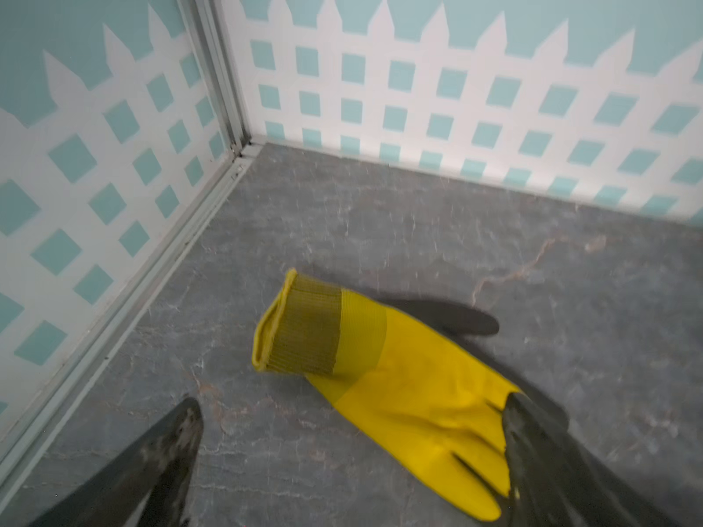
The photo places the surface at (575, 248) at a depth of 0.322 m.
The photo places the surface at (38, 216) at a depth of 0.237 m.
The photo places the surface at (534, 102) at a depth of 0.333 m.
The photo places the surface at (390, 45) at a depth of 0.327 m.
The photo places the surface at (391, 228) at a depth of 0.329 m.
